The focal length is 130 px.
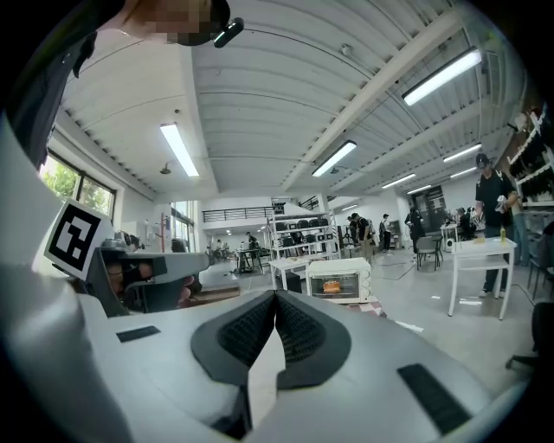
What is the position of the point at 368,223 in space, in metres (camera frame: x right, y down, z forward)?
(2.657, -0.032, 3.372)

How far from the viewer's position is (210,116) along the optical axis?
1.324 m

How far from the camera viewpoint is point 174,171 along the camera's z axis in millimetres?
2268

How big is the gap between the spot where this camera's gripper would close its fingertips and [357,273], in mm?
849

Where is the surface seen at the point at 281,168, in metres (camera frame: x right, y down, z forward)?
(0.101, -1.365, 2.996)

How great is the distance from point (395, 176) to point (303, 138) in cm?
432.6

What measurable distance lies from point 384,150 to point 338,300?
3.583 metres

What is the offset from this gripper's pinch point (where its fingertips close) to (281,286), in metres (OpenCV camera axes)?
(0.086, 1.125, 2.227)

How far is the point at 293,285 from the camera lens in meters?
2.332

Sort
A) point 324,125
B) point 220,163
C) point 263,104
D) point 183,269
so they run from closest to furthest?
point 183,269
point 263,104
point 324,125
point 220,163

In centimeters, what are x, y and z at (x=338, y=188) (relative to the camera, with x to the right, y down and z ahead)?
(214.7, -130.1, 430.0)

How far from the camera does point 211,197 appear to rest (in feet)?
11.003

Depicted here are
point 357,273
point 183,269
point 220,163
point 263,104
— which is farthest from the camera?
point 220,163

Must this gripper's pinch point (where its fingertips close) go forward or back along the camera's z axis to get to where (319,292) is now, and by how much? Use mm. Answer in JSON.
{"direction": "forward", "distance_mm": 739}

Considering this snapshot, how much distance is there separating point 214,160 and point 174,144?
3.558ft

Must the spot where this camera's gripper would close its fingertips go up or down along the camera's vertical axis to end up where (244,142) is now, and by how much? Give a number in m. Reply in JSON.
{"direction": "up", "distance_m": 1.465}

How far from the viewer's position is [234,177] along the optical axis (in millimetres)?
3101

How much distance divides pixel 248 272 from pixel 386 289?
3709mm

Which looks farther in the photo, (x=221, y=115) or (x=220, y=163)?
(x=220, y=163)

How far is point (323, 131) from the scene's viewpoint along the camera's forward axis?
6.271ft

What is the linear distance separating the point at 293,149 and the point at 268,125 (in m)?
0.799

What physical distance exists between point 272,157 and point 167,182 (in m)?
2.627

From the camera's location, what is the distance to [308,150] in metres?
2.419

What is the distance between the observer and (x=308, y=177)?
370.2 centimetres

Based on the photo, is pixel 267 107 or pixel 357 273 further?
pixel 267 107

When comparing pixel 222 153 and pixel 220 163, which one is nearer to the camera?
pixel 222 153

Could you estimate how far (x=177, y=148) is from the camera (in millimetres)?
1315
